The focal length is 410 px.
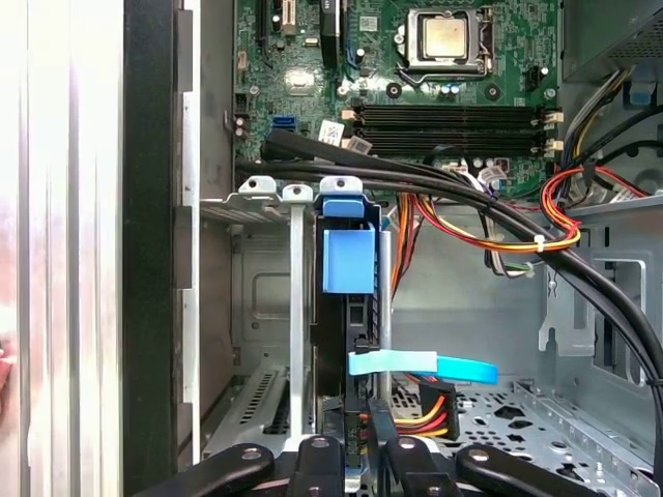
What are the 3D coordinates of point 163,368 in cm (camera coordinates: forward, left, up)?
(15.1, 6.3, -4.2)

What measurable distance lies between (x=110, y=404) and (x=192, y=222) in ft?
0.81

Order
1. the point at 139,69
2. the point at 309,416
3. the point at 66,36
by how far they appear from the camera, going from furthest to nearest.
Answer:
1. the point at 66,36
2. the point at 309,416
3. the point at 139,69

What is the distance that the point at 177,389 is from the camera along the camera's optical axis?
155 mm

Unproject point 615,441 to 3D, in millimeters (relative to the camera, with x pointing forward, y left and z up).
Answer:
(237, -166, -110)

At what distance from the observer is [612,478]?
0.20m

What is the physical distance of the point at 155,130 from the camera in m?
0.15

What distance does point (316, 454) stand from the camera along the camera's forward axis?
0.339 ft

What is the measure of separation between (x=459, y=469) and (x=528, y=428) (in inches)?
7.38

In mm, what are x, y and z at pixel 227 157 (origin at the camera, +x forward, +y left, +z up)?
(290, 74, 68)

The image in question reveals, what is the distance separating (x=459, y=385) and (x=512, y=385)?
0.137ft

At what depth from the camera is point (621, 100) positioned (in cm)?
31.7

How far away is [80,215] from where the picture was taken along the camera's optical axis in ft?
1.07

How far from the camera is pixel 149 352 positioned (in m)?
0.15

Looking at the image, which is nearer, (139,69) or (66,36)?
(139,69)

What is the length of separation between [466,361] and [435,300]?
16.4cm

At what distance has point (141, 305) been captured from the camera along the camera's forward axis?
0.15 meters

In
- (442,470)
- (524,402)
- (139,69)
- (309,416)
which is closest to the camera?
(442,470)

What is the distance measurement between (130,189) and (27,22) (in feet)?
0.95

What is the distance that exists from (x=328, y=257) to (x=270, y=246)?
0.530 ft

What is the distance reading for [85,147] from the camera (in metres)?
0.33

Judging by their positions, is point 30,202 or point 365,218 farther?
point 30,202
